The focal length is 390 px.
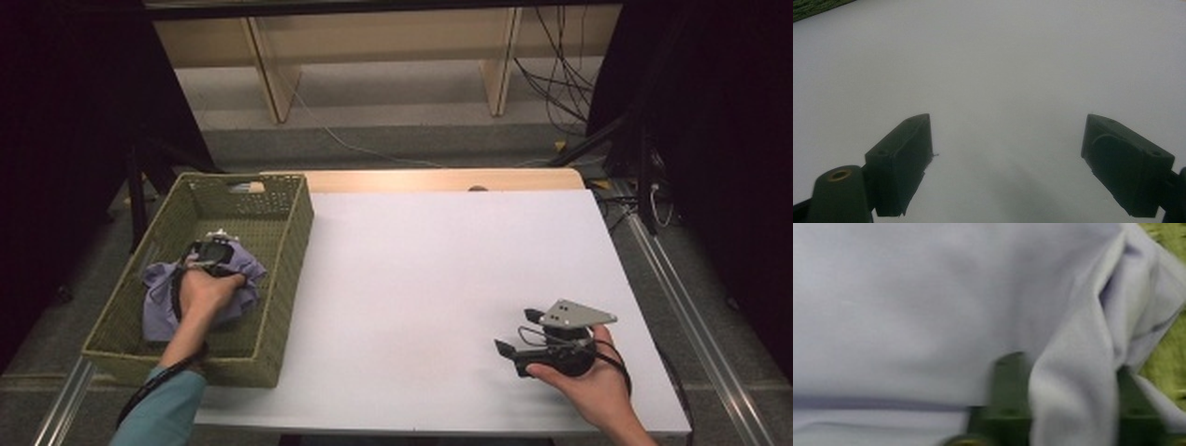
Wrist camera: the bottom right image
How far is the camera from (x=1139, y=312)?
0.091m

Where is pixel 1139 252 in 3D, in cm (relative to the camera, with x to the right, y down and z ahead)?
(3.6, -1.9, 9.2)

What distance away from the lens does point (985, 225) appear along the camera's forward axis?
0.106 meters

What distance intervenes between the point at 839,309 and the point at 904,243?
2.5 centimetres

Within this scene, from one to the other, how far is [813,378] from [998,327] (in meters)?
0.048

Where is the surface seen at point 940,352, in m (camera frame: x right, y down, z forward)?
(-0.012, 0.005, 0.102)

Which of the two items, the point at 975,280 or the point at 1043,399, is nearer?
the point at 1043,399

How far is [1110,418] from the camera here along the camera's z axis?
77mm

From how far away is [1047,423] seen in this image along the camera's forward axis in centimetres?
7.9

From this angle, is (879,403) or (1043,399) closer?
(1043,399)

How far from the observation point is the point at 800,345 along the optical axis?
106 millimetres

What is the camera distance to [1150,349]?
0.095m

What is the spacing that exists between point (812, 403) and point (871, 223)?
0.167 ft

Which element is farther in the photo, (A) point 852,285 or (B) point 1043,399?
(A) point 852,285

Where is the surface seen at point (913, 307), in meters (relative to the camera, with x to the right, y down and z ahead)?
(-0.020, -0.007, 0.107)

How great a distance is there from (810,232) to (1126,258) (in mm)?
86

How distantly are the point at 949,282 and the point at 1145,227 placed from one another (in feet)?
0.208

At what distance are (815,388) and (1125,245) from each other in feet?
0.276

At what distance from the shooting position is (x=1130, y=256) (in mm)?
92

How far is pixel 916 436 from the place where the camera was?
0.097m

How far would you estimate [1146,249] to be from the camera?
0.302ft
